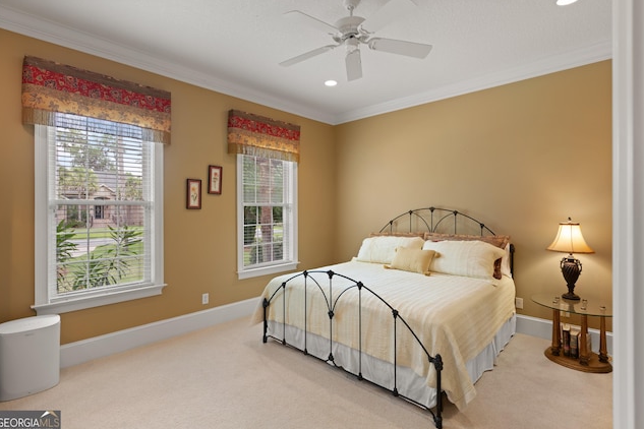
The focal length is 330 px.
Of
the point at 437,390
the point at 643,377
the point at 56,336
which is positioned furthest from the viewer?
the point at 56,336

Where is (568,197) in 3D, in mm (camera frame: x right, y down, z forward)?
(2541, -173, 3400)

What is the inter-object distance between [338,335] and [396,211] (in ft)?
8.20

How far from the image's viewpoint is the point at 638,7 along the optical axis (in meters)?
0.42

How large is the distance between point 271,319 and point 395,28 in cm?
300

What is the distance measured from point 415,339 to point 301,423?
3.09 ft

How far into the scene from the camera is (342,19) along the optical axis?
7.95 ft

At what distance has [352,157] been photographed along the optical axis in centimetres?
535

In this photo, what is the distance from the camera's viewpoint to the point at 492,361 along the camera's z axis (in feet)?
9.54

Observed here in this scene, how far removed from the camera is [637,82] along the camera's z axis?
421 mm

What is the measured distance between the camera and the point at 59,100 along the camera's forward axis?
2807 mm

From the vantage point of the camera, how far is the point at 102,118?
10.0 ft

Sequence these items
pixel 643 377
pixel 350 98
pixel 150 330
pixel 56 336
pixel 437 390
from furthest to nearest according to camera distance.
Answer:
pixel 350 98
pixel 150 330
pixel 56 336
pixel 437 390
pixel 643 377

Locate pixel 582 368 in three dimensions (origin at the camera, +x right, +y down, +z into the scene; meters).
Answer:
(2.21, 1.31, 2.80)

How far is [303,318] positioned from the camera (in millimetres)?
3049

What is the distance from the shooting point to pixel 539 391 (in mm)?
2496

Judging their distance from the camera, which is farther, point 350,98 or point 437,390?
point 350,98

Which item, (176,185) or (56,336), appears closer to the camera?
(56,336)

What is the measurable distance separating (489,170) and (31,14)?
4669 mm

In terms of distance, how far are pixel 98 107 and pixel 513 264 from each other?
456 cm

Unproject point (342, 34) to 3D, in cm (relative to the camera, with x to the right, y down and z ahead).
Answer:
(16, -140, 256)

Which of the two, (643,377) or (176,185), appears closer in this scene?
(643,377)

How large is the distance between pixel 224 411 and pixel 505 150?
12.5 feet
